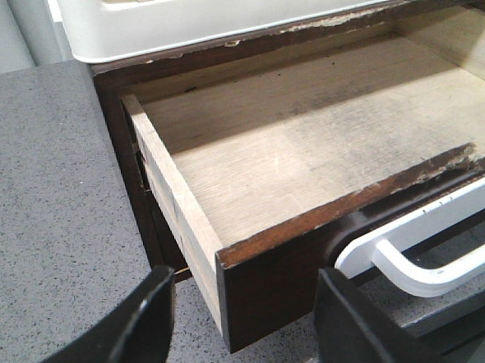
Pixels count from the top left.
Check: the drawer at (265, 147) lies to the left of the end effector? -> No.
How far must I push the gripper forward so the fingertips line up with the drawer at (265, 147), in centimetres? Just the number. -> 20.5
